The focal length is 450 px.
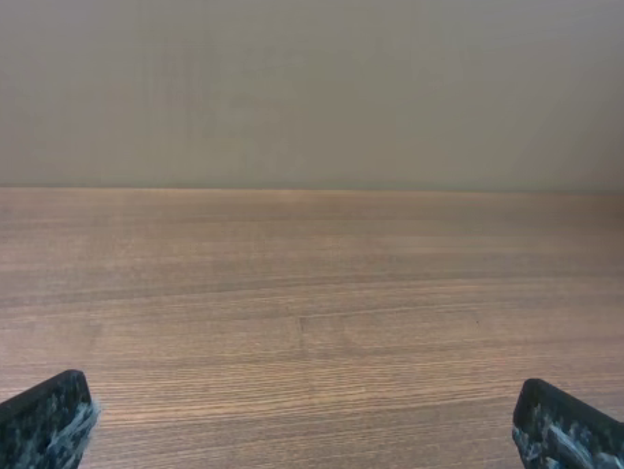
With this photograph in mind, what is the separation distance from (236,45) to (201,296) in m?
0.321

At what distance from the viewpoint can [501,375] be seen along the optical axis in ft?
1.143

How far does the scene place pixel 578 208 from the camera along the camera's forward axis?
26.35 inches

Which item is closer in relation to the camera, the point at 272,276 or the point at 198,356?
the point at 198,356

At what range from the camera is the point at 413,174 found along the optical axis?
673 mm

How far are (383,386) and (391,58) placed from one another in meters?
0.432

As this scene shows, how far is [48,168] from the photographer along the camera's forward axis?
573 millimetres

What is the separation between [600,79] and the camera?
0.649m

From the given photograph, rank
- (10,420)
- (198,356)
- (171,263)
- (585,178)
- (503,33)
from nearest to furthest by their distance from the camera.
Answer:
(10,420) → (198,356) → (171,263) → (503,33) → (585,178)

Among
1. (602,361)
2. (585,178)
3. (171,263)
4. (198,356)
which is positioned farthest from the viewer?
(585,178)

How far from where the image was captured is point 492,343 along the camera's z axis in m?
0.380

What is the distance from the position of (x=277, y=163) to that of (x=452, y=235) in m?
0.257

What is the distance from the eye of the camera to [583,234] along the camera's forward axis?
0.588 metres

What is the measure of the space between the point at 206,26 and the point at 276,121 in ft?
0.464

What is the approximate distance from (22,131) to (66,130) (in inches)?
2.01

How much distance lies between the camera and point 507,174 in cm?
70.0

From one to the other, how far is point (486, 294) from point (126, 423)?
1.125 feet

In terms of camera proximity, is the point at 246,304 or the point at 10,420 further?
the point at 246,304

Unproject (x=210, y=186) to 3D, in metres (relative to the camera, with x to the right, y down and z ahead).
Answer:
(-0.142, -0.067, 0.624)

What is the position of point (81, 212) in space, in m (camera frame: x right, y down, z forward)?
(-0.272, -0.026, 0.519)

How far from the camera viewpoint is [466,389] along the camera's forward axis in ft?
1.089

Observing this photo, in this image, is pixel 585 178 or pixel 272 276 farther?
pixel 585 178

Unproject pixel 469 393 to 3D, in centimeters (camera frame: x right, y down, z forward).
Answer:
(11.8, 11.9, 32.9)
